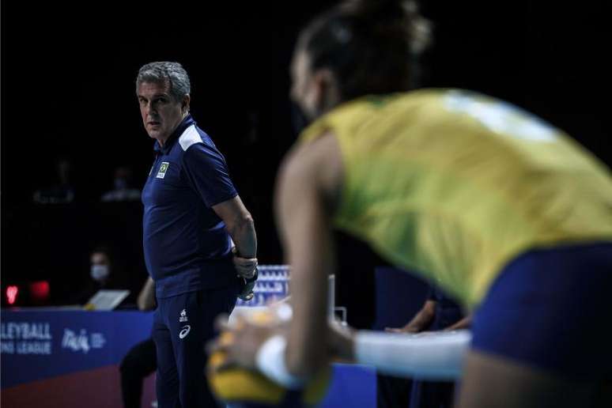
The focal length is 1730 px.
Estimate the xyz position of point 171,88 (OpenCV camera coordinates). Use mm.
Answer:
(-585, -503, 7500)

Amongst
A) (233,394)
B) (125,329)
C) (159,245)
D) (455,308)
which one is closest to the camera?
(233,394)

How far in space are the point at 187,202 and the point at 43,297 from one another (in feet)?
26.1

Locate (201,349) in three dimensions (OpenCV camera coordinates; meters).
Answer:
(-0.42, 0.59, 6.99)

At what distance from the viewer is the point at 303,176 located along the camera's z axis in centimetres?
283

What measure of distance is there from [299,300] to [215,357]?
371 mm

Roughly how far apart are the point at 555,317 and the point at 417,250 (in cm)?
38

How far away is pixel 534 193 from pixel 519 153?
0.09 m

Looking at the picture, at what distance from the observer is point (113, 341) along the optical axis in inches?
472

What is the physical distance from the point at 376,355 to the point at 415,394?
678 cm

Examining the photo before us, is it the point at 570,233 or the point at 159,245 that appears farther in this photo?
the point at 159,245

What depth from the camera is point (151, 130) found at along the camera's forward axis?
7453mm

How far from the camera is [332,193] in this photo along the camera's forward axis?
2.84 m

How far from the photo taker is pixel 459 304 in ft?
31.9

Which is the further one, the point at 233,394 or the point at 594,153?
the point at 594,153

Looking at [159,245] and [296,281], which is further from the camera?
[159,245]

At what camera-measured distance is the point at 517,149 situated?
2.77 m

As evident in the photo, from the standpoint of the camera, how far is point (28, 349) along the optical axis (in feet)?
41.0

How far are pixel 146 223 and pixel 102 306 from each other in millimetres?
5538

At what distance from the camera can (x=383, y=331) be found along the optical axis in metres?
11.9

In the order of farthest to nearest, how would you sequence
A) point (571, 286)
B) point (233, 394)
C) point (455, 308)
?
point (455, 308) → point (233, 394) → point (571, 286)

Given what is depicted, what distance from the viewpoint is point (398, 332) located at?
10.5 metres

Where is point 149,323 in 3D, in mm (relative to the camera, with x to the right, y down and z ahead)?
(-1063, 815, 11766)
